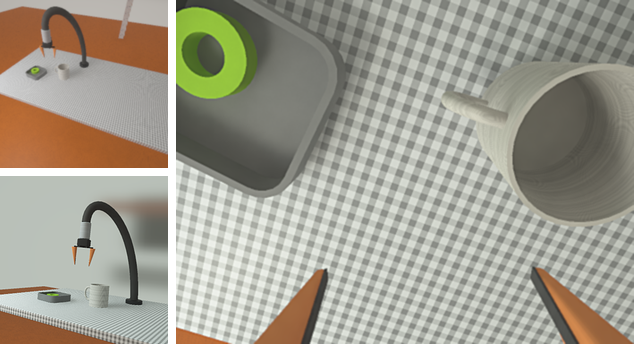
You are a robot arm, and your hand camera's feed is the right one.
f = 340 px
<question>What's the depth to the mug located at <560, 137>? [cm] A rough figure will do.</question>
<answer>28</answer>
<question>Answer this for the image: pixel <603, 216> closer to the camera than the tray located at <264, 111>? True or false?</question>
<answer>True.</answer>
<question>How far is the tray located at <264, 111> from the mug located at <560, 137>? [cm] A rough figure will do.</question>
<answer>24</answer>
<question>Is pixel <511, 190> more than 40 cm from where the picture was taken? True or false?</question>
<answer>False.</answer>
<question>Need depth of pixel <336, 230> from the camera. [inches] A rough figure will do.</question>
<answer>13</answer>
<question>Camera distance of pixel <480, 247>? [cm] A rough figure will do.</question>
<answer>32</answer>
